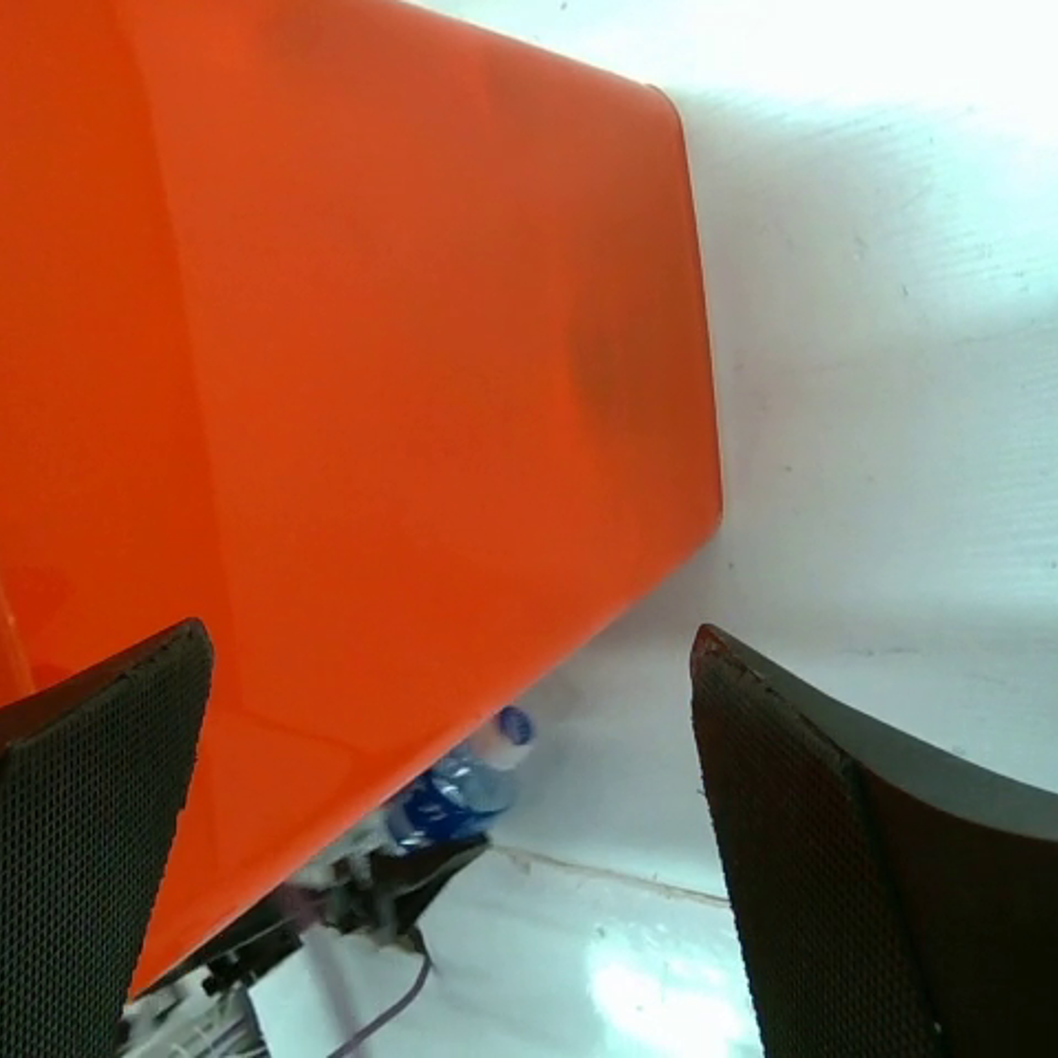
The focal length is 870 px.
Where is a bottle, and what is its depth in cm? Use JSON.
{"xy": [452, 803], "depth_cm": 50.3}
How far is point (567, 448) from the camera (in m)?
0.313
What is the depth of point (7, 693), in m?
0.152
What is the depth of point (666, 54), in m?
0.385
